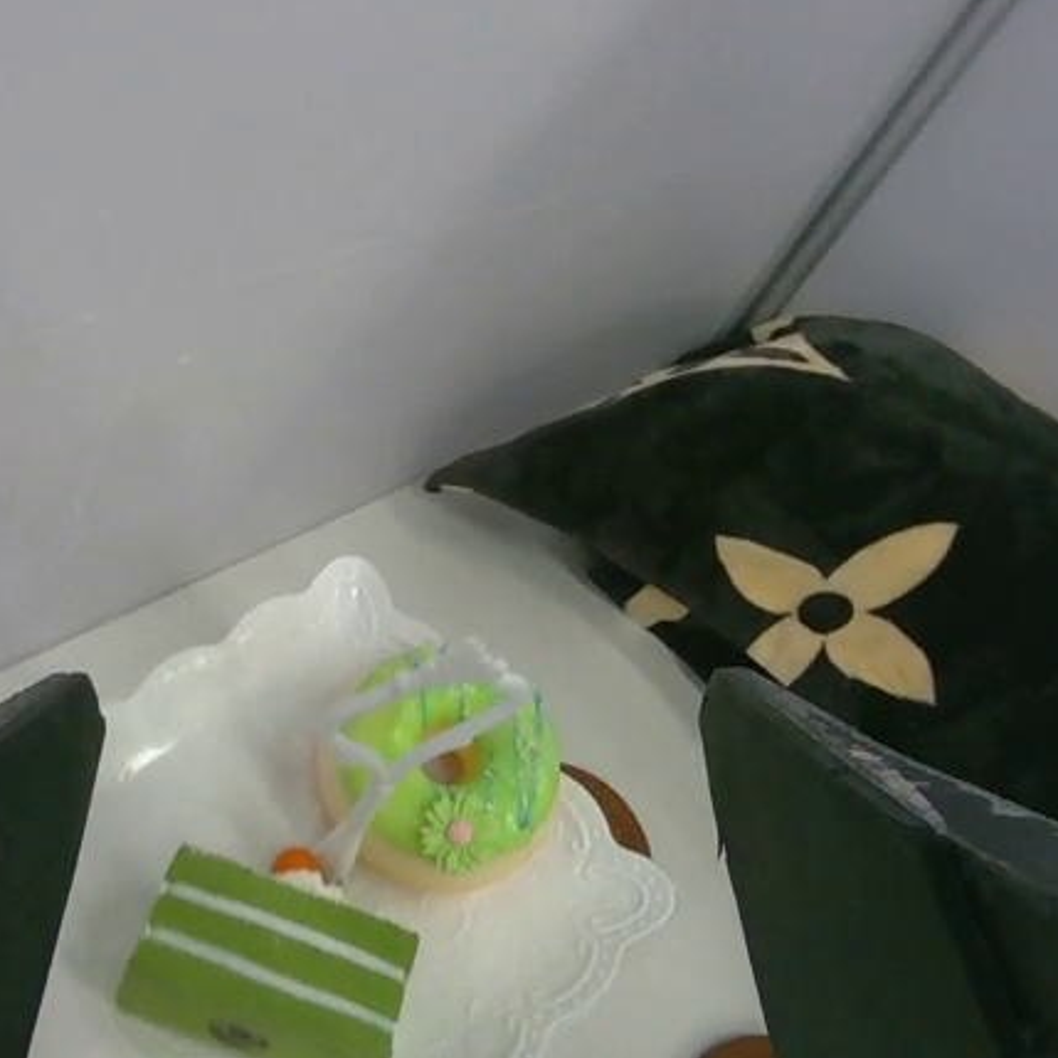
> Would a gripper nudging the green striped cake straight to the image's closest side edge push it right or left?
left
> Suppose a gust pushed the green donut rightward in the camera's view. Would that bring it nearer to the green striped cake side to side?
no
